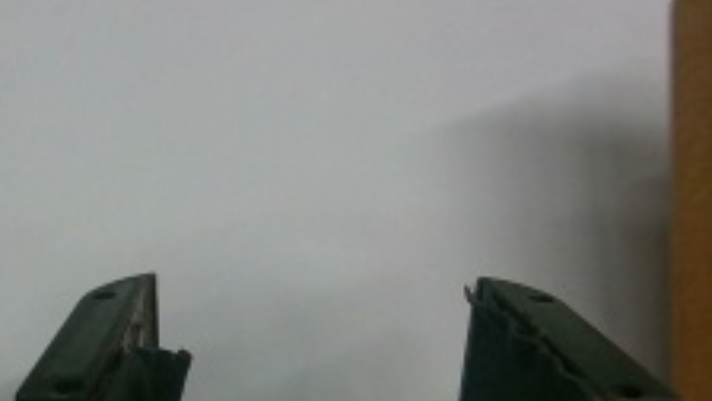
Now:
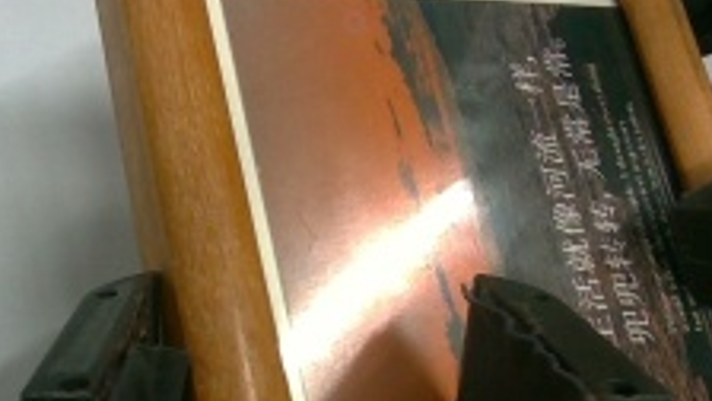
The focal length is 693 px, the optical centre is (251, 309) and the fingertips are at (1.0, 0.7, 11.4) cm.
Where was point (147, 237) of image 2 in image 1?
[691, 232]
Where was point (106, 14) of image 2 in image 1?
[686, 31]
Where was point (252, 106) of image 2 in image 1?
out of view
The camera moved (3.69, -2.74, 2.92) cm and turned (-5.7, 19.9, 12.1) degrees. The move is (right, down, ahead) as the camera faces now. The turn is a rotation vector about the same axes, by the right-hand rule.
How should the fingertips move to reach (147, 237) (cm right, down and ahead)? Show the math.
Match in image 1: (691, 232)
Lens distortion: small
Without the rotation = (691, 232) rotated by (5.7, -19.9, -12.1) degrees = (383, 119)
Disparity in x = 383 - 147 = 236 px
Pixels from centre = 383 - 251 = 132 px
Depth = (focal length · move right - pixels from centre · move ahead) / disparity = (693 · 3.69 - 132 · 2.92) / 236 = (2557.17 - 385.44) / 236 = 2171.73 / 236 = 9.2 cm
Right of the camera = (x - centre x) · depth / focal length = (147 - 251) · 9.2 / 693 = -1.4 cm
Down from the camera = (y - centre y) · depth / focal length = (237 - 309) · 9.2 / 693 = -1.0 cm
From the fingertips = (right, down, depth) - fingertips = (-1.4, -1.0, 9.2) - (1.0, 0.7, 11.4) = (-2.4, -1.7, -2.2) cm
Between the fingers? no
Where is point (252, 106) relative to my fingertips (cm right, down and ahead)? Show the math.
Match in image 1: out of view, so can't triangulate
Estimated depth ≈ 10.1 cm
Right of the camera = (x - centre x) · depth / focal length = (252 - 251) · 10.1 / 693 = 0.0 cm
Down from the camera = (y - centre y) · depth / focal length = (106 - 309) · 10.1 / 693 = -3.0 cm
From the fingertips = (right, down, depth) - fingertips = (0.0, -3.0, 10.1) - (1.0, 0.7, 11.4) = (-1.0, -3.7, -1.3) cm
Between the fingers? no
